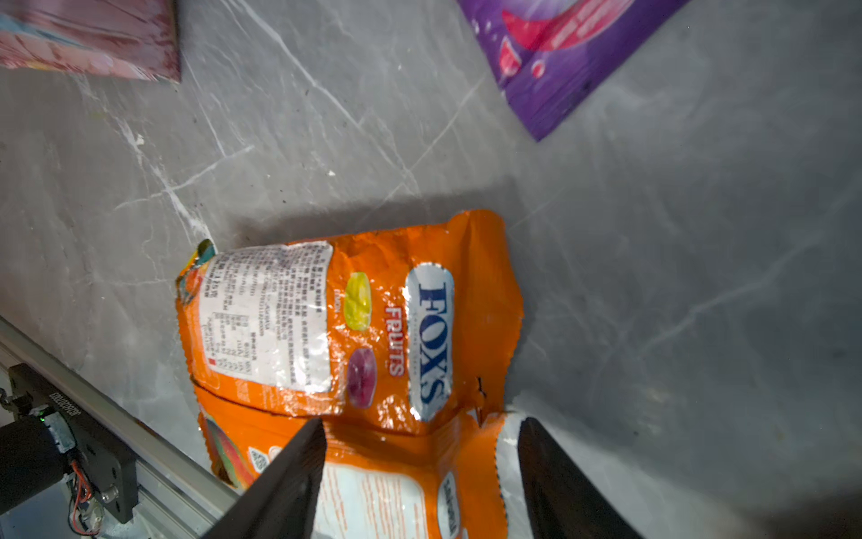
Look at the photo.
Query: Which way in the image would the purple grape packet @ (x=555, y=46) need to slide to cover the orange packet @ (x=366, y=328), left or right?
Result: left
Query: From this camera angle, which side of the purple grape packet @ (x=555, y=46) should you avoid searching to find the orange packet @ (x=366, y=328): left or right?
Result: right
Query: After turning the picture upside down, would the purple grape packet @ (x=555, y=46) end up nearer the bottom edge than the orange packet @ (x=366, y=328)?
Result: yes
